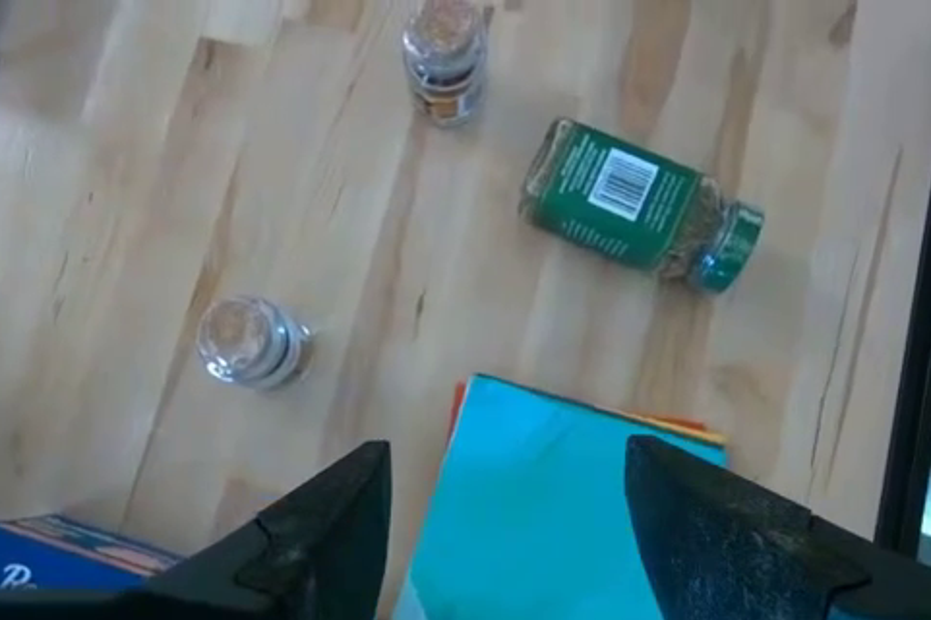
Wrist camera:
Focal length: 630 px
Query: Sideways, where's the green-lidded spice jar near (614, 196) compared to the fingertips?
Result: 0.068m right
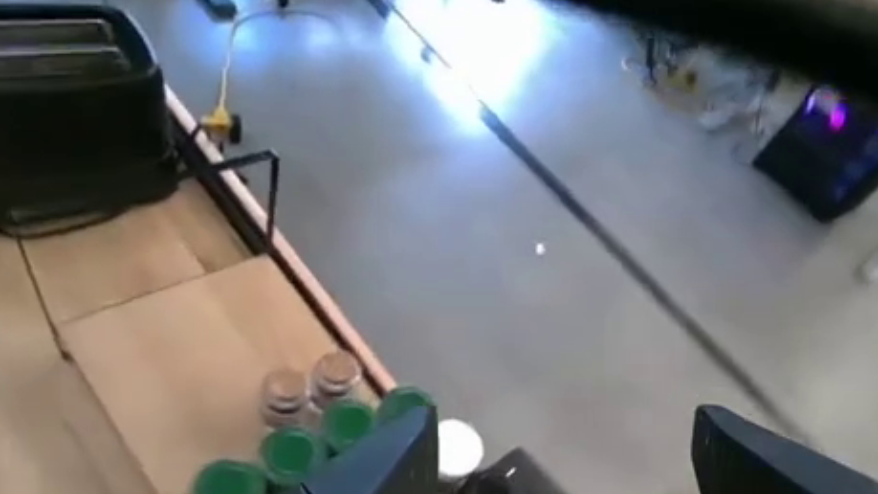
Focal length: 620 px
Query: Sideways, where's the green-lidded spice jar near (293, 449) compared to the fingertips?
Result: 0.161m left
